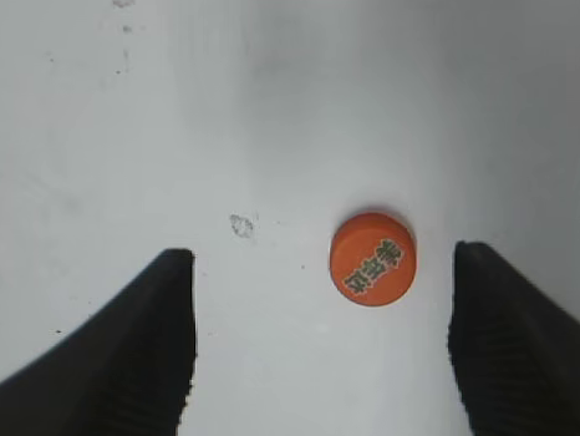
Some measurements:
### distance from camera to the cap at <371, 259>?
Around 7.8 inches

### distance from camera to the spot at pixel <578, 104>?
Around 7.2 inches

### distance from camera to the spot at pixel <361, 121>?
Around 7.7 inches

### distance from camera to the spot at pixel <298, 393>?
Around 9.1 inches

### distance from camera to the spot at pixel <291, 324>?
Around 8.8 inches

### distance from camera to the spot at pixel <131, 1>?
Around 7.7 inches

